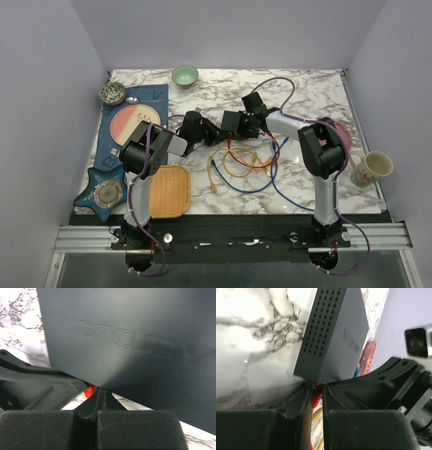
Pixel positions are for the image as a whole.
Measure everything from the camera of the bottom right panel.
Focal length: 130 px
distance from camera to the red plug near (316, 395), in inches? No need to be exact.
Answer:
~4 in
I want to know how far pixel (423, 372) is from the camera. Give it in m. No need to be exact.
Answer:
~0.15 m
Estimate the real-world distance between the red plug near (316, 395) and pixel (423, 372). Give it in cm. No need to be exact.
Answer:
~13 cm
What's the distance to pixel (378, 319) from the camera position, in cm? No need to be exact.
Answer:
~54 cm
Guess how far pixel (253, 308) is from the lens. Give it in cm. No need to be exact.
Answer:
~7 cm
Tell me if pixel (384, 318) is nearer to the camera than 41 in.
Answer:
yes
